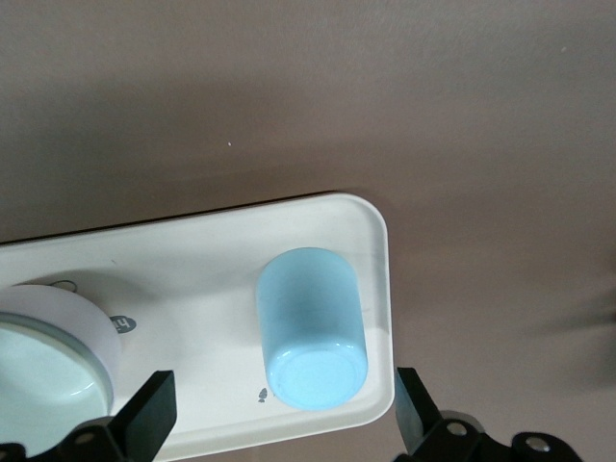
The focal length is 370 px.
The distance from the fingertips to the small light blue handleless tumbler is 2.2 in.
